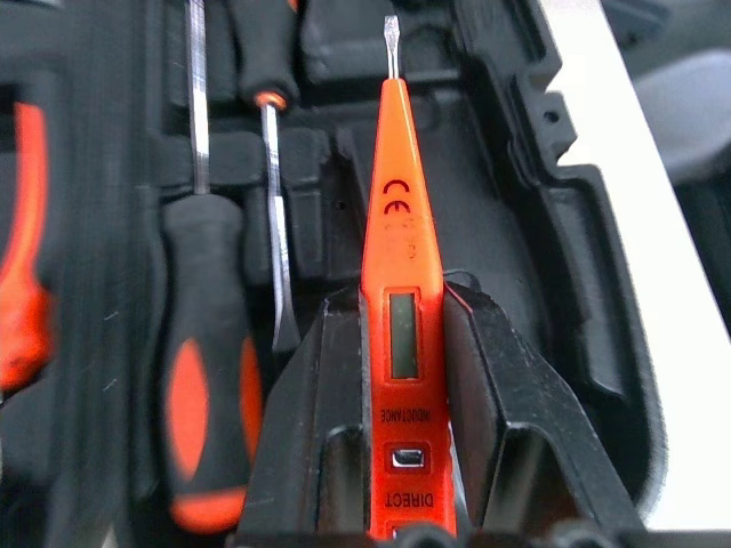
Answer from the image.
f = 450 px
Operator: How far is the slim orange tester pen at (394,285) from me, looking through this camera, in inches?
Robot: 3.4
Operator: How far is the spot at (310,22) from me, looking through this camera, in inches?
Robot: 6.2
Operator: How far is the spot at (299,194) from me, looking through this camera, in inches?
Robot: 5.5
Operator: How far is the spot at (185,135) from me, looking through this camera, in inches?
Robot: 6.0
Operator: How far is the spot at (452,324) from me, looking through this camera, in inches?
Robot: 3.2
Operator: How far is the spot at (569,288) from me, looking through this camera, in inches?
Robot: 5.2
